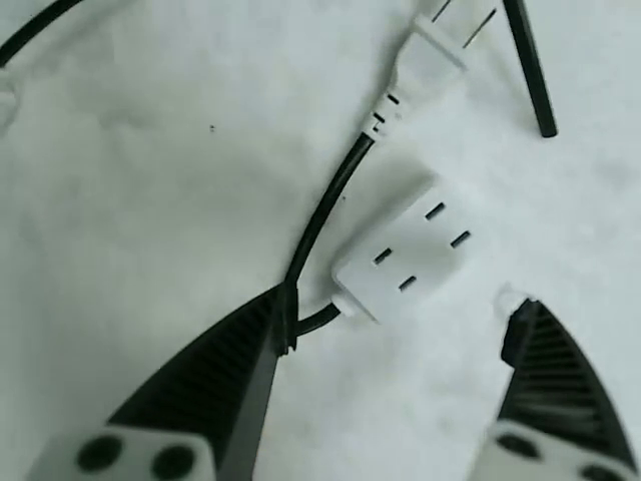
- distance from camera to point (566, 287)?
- Around 6.3 in.
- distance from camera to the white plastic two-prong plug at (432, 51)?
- Around 5.5 in.
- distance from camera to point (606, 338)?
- Around 6.4 in.
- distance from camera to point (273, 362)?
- Around 4.6 in.
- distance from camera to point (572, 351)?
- Around 4.0 in.
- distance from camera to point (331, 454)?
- Around 7.2 in.
